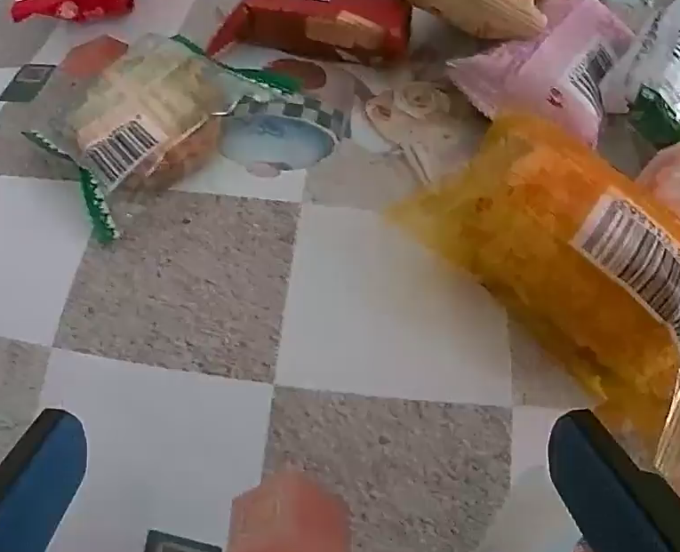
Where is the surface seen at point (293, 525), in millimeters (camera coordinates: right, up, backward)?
(-11, -63, -127)

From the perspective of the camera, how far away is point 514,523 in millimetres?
130

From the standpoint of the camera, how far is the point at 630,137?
0.661ft

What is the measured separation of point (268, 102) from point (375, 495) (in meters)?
0.14

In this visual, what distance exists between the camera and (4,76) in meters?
0.20

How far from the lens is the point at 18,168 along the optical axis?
0.575ft

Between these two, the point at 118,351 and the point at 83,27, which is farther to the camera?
the point at 83,27

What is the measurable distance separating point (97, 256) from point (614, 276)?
149mm

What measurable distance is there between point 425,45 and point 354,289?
0.12m

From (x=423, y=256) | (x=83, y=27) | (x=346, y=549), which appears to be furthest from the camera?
(x=83, y=27)

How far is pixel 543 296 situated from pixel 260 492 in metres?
0.09

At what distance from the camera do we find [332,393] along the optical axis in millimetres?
145

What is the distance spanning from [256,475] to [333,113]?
5.09 inches

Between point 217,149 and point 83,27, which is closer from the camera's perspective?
point 217,149

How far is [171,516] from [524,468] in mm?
94

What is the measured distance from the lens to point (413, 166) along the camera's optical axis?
0.19 metres

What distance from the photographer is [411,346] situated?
0.503ft

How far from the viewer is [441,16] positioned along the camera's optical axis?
0.19 m

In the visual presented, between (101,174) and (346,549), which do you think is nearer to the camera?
(346,549)

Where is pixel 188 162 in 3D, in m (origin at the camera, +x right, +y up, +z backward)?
(-0.049, 0.037, -0.171)

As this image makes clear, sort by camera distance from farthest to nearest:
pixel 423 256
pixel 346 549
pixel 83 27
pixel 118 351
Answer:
pixel 83 27 > pixel 423 256 > pixel 118 351 > pixel 346 549

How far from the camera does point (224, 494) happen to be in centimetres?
12.9

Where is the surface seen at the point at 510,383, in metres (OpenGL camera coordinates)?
(0.049, -0.031, -0.150)
